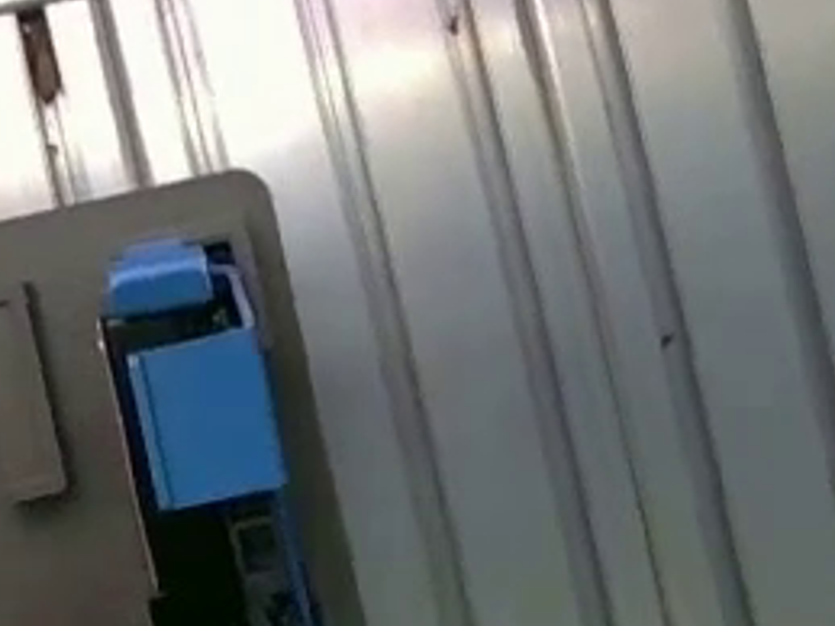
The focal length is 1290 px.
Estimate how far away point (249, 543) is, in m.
0.210
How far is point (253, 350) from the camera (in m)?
0.207
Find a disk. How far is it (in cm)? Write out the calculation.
Location: (220, 540)
Edge pixels: (152, 604), (304, 573)
Apparent span = sqrt((304 - 152)^2 + (604 - 573)^2) = 155 px
Actual span: about 2.6 cm
Distance = focal length * actual span / apparent span = 1290 * 2.6 / 155 = 21.6 cm
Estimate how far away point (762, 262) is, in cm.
37.1
